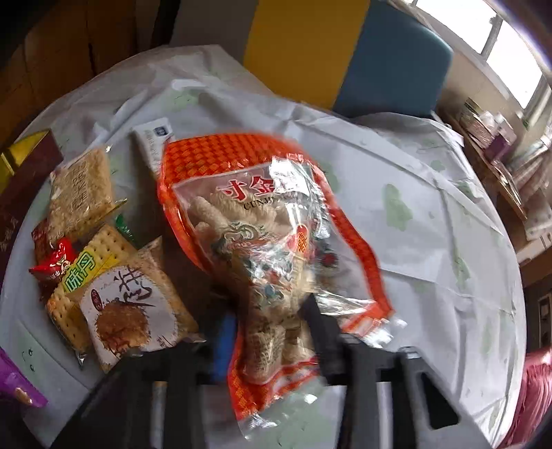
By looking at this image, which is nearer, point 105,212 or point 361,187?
point 105,212

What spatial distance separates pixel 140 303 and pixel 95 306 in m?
0.027

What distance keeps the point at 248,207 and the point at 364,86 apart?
2.508 ft

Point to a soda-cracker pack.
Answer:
[86, 273]

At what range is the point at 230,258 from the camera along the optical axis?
104 mm

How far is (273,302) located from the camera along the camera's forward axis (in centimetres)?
9.8

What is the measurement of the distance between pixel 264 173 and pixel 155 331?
122mm

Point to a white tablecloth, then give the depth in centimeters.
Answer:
[431,242], 19.6 centimeters

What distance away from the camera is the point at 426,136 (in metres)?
0.496

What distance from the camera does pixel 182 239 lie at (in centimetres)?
11.1

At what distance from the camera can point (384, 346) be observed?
0.444 ft

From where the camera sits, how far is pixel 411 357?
61 mm

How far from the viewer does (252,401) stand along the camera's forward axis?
0.303ft

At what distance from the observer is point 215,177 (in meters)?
0.133

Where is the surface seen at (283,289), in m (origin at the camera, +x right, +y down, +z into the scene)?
(0.006, 0.024, 0.102)

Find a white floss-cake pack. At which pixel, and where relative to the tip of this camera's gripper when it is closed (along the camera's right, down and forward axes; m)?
[128, 307], offset (-0.076, -0.001, -0.040)

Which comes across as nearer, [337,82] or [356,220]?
[356,220]

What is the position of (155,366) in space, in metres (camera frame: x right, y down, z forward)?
(-0.043, 0.046, 0.060)

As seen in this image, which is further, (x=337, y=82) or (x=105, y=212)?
(x=337, y=82)

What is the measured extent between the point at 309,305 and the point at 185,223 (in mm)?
83
